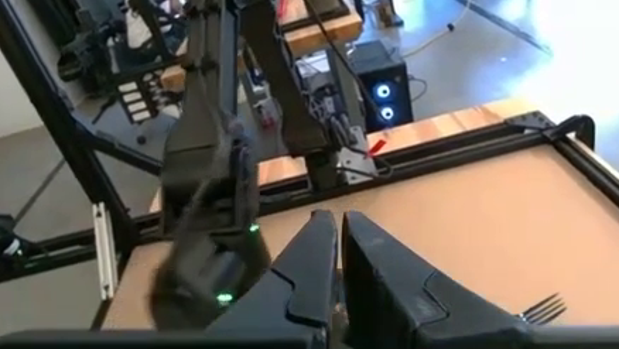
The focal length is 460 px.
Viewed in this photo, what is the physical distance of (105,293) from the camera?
0.725 metres

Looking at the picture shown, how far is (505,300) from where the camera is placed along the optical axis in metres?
0.528

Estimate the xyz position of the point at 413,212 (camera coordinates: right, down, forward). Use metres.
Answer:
(0.156, 0.057, 0.698)

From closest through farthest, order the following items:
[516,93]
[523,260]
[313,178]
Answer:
[523,260] → [313,178] → [516,93]

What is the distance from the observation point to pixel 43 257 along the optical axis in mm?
840

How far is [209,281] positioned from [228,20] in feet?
0.814

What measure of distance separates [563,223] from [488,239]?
0.096 meters

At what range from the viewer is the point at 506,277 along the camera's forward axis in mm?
554

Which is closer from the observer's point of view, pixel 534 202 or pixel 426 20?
pixel 534 202

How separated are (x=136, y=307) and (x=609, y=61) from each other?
10.042ft

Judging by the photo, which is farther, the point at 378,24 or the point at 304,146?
the point at 378,24

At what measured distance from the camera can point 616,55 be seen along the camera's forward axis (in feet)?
9.148

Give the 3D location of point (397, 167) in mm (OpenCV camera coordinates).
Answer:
(151, -13, 791)

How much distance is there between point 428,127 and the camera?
0.884 metres

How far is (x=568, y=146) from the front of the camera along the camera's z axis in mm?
716

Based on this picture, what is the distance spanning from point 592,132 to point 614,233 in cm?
23.1

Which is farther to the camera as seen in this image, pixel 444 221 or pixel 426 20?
pixel 426 20

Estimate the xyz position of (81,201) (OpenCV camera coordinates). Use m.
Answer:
(-1.503, 0.176, 3.007)

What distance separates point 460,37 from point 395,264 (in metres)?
4.017

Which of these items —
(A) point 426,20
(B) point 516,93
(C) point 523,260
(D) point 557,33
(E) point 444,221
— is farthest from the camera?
(A) point 426,20

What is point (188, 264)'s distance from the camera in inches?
13.21

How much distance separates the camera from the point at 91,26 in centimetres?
177.6

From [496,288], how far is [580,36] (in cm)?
325.8
